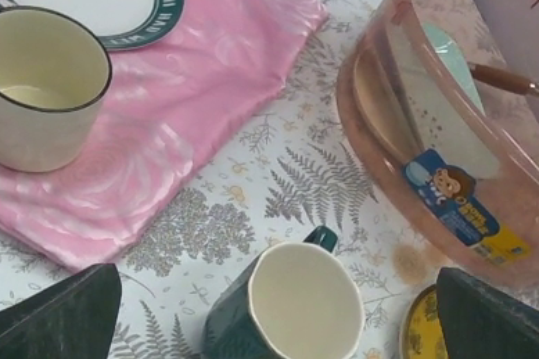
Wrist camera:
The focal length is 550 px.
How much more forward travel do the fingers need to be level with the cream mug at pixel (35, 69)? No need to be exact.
About 10 in.
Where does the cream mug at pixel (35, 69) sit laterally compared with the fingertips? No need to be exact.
Left 7 in.
